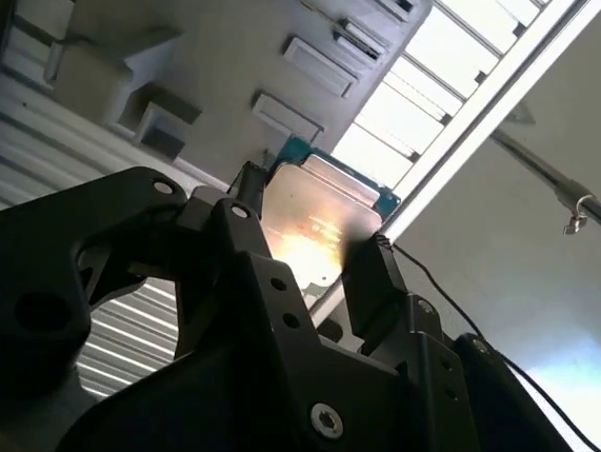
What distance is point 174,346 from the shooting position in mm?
483

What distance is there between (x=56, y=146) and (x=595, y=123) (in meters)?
1.390

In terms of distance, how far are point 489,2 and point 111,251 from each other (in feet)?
1.068

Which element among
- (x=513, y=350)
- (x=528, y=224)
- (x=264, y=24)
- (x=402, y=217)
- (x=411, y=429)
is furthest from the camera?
(x=513, y=350)

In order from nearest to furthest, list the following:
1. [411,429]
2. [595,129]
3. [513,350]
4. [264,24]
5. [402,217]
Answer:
[411,429]
[264,24]
[402,217]
[595,129]
[513,350]

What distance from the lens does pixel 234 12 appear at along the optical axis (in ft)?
0.983

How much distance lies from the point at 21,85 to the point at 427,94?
1.070 feet

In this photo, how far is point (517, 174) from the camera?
4.254 feet

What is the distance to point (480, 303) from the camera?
1.574 metres

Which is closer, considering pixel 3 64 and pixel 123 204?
pixel 123 204

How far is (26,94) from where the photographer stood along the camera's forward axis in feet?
1.095

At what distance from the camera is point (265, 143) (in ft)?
1.145

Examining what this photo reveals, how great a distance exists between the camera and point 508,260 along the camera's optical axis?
57.84 inches

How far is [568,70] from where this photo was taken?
113.1 centimetres

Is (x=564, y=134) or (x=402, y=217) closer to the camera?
(x=402, y=217)

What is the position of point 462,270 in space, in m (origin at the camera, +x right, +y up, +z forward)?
(0.583, -0.159, 1.492)

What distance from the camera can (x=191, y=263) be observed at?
104 mm

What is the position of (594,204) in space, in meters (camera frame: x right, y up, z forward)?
(0.331, 0.024, 0.465)

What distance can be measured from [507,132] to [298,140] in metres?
1.274

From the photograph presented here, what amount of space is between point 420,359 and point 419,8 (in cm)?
28.0

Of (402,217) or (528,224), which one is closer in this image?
(402,217)

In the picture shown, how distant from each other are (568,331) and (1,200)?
1.912 m

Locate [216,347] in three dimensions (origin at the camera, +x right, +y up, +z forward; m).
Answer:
(-0.016, -0.023, 0.078)
